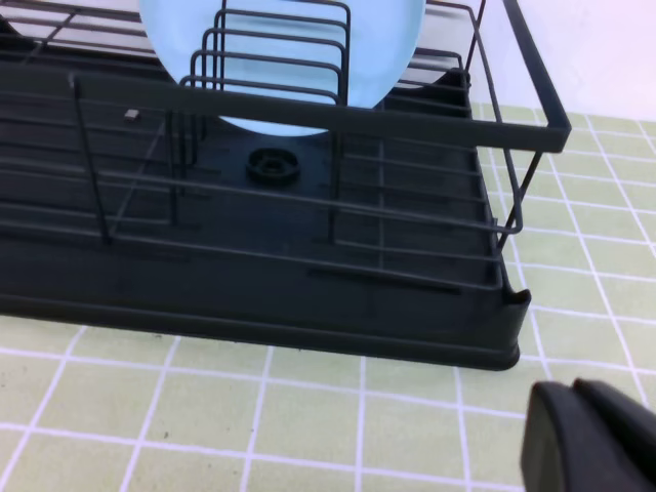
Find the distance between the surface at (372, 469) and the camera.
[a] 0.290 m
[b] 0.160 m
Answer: a
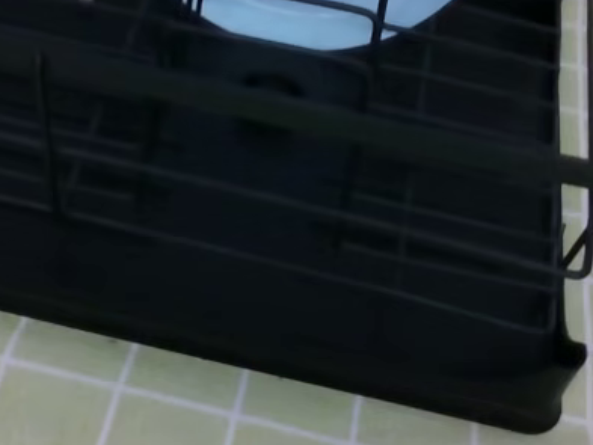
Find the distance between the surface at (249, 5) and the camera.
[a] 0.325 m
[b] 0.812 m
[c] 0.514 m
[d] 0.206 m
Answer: c
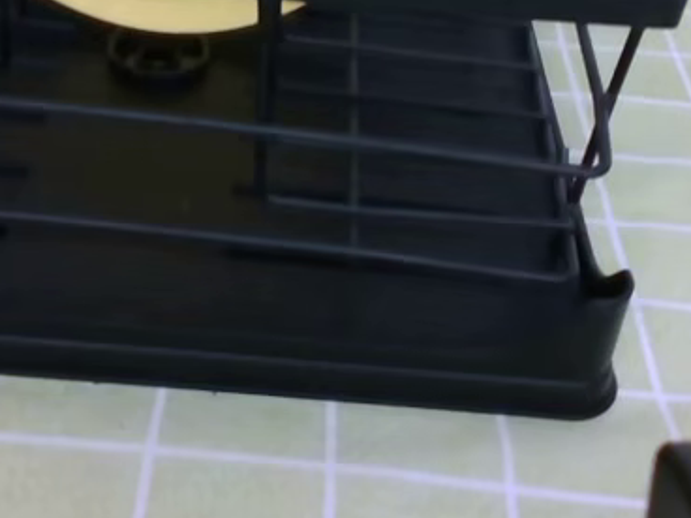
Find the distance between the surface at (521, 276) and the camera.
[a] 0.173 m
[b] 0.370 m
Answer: b
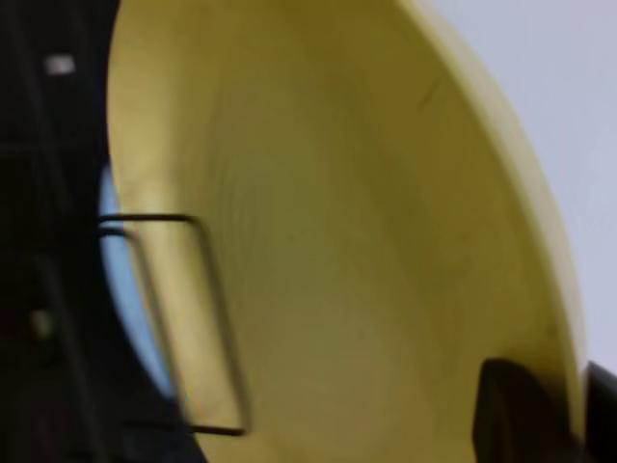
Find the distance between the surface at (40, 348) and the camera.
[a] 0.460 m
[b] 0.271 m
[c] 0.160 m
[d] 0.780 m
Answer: b
